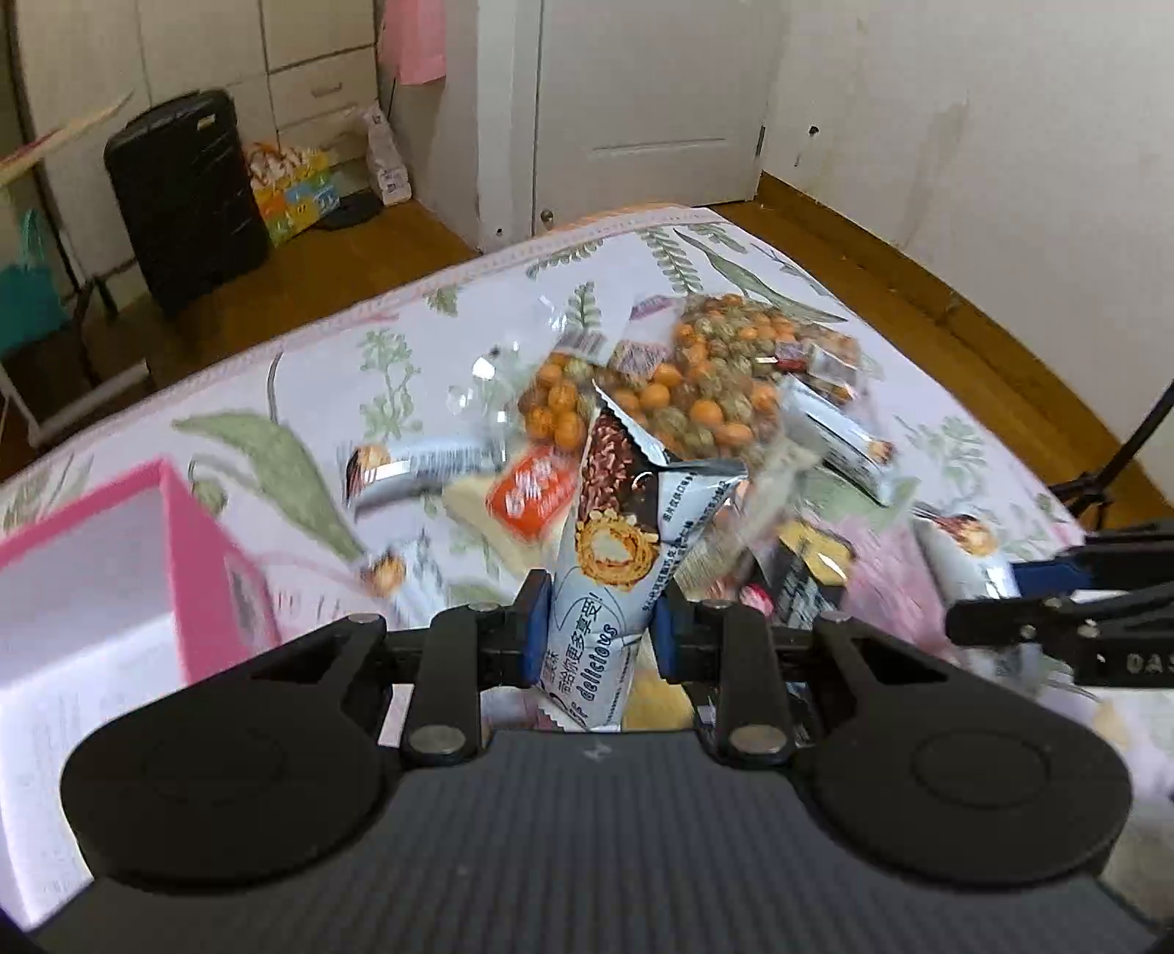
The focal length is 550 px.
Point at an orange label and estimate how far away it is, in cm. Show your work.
Position in the image: (536, 488)
Endpoints: (505, 526), (563, 455)
Span in pixels = √((563 − 505)² + (526 − 455)²) = 92 px
Real span ≈ 4.7 cm
Depth = focal length × real span / span in pixels = 550 × 4.7 / 92 = 28.1 cm
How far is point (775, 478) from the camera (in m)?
0.293
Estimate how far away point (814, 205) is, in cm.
152.1
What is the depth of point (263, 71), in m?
1.024
